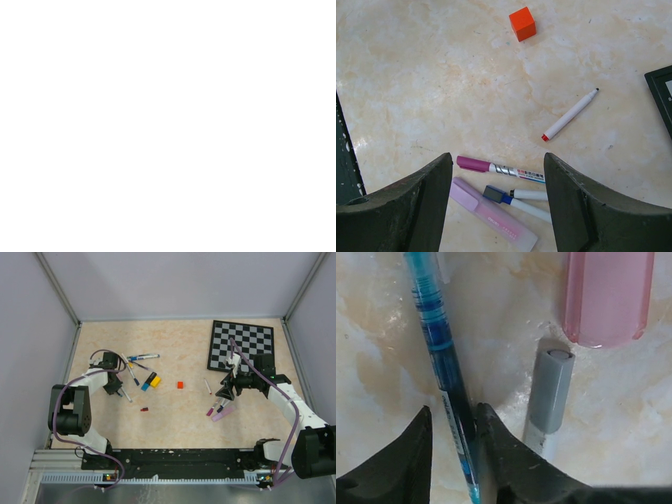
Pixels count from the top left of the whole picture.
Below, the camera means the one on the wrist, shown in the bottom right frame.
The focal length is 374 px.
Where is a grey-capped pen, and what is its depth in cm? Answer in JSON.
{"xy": [550, 386], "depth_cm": 13.6}
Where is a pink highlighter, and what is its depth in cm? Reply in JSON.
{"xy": [610, 261], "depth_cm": 11.3}
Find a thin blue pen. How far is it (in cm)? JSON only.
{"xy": [430, 305], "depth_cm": 12.8}
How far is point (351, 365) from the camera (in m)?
0.144
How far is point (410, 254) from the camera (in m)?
0.124
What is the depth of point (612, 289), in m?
0.117
